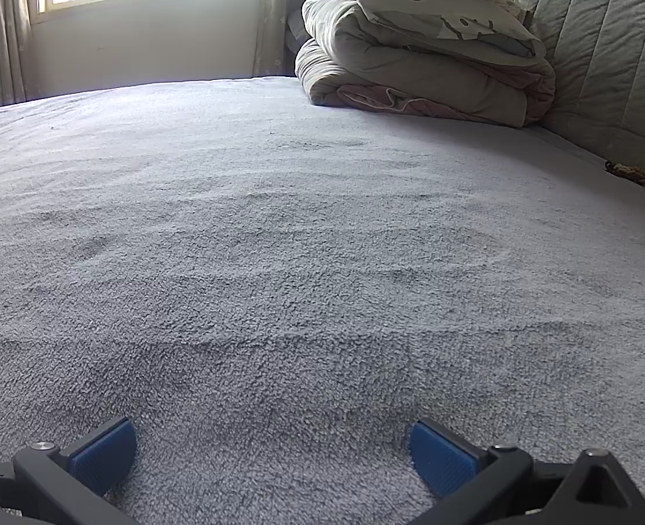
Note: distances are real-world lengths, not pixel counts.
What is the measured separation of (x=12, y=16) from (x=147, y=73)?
0.931m

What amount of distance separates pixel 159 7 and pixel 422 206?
2.406 metres

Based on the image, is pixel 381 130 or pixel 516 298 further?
pixel 381 130

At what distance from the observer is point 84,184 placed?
37.3 centimetres

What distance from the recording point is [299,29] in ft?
6.611

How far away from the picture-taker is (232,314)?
0.199 metres

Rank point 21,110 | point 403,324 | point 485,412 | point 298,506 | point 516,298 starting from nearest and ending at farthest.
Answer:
1. point 298,506
2. point 485,412
3. point 403,324
4. point 516,298
5. point 21,110

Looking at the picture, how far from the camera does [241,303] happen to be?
0.208 metres

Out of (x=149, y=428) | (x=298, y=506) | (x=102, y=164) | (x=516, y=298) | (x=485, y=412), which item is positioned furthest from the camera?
(x=102, y=164)

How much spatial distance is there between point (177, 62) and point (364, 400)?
2.508m

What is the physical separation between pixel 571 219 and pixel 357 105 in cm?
55.6

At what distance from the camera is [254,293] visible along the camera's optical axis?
8.56 inches

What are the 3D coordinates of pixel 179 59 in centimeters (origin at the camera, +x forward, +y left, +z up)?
(218.7, 77.6, 119.1)

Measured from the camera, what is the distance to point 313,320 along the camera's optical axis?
199mm

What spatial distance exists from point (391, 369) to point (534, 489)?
98mm

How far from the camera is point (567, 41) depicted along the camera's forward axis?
821 mm

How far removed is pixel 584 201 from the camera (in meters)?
0.435

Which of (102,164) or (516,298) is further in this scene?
(102,164)

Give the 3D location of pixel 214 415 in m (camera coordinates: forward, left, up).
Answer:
(0.143, 0.038, -0.054)

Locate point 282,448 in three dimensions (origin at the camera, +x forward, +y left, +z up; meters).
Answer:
(0.133, 0.012, -0.062)

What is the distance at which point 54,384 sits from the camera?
14.6cm

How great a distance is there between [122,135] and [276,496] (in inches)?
23.61

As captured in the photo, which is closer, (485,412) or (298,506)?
(298,506)
